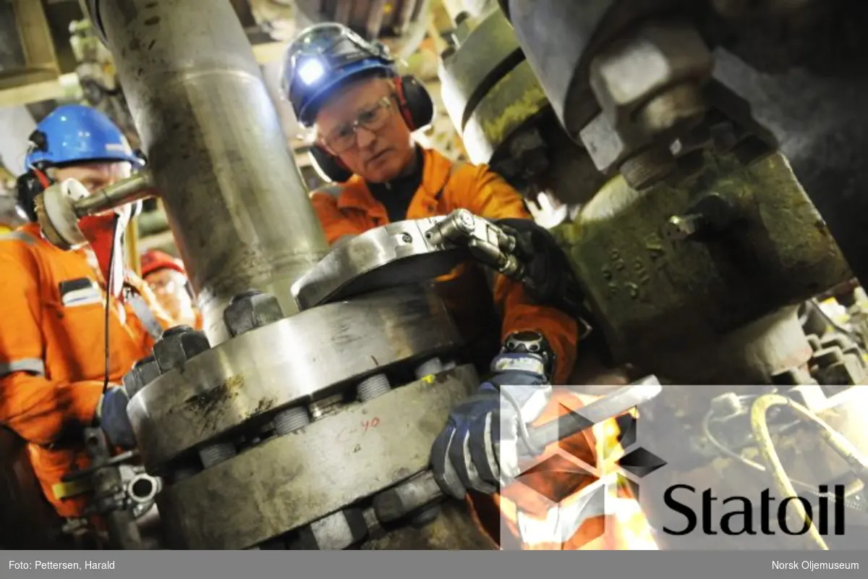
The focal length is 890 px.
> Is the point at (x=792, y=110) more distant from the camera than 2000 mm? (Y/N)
N
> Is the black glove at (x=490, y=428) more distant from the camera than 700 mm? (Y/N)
Y
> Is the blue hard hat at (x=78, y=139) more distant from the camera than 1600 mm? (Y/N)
Y
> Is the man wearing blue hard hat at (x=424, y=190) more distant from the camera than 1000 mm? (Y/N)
Y
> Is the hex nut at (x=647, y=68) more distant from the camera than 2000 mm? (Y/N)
N
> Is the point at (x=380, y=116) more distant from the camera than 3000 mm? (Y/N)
N
